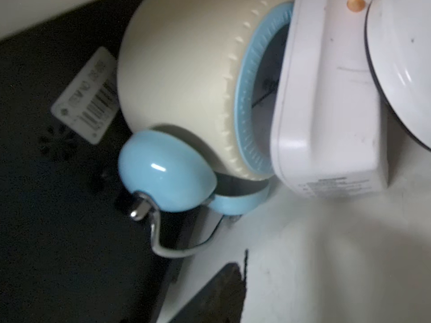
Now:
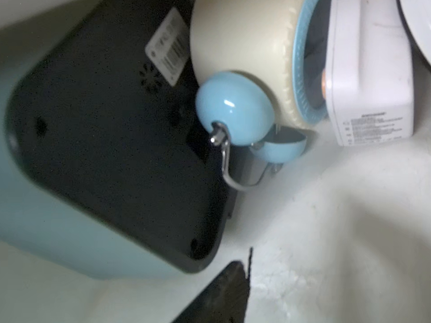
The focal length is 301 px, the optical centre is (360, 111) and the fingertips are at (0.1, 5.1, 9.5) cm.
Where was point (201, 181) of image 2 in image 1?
[134, 250]
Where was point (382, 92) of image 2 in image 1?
[341, 156]
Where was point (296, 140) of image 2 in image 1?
[254, 190]
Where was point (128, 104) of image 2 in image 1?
[26, 179]
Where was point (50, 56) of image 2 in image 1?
out of view
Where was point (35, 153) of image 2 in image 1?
out of view
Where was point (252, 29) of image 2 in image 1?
[185, 79]
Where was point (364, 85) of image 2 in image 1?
[319, 148]
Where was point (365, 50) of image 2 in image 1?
[323, 102]
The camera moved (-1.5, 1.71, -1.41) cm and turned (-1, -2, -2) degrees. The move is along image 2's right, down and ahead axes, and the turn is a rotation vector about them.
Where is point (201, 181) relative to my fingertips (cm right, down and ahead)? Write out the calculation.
Same point in image 1: (134, 250)
Lens distortion: small
Without the rotation = (134, 250) rotated by (1, 2, 2) degrees = (147, 233)
Shift in x = 147 - 201 = -54 px
Pixels from centre = 147 - 360 = -213 px
Depth = (focal length * move right - pixels from centre * move ahead) / shift = (301 * (-1.5) - (-213) * (-1.41)) / (-54) = (-451.5 - 300.33) / (-54) = -751.83 / (-54) = 13.9 cm
Right of the camera ≈ -7.3 cm
Down from the camera ≈ 3.0 cm
From the fingertips = (right, down, depth) - fingertips = (-7.3, 3.0, 13.9) - (0.1, 5.1, 9.5) = (-7.4, -2.1, 4.4) cm
Is that point where the fingertips would close? no
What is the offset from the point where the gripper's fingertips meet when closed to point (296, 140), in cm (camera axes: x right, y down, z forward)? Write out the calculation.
Same point in image 1: (254, 190)
Lens distortion: small
Without the rotation = (254, 190) rotated by (1, 2, 2) degrees = (264, 180)
Shift in y = 180 - 140 = 40 px
Pixels from centre = 180 - 111 = 69 px
Depth = (focal length * move down - pixels from centre * move ahead) / shift = (301 * 1.71 - 69 * (-1.41)) / 40 = (514.71 - (-97.29)) / 40 = 612 / 40 = 15.3 cm
Right of the camera = (x - centre x) * depth / focal length = (296 - 360) * 15.3 / 301 = -3.3 cm
Down from the camera = (y - centre y) * depth / focal length = (140 - 111) * 15.3 / 301 = 1.5 cm
From the fingertips = (right, down, depth) - fingertips = (-3.3, 1.5, 15.3) - (0.1, 5.1, 9.5) = (-3.4, -3.6, 5.8) cm
Is that point where the fingertips would close? no
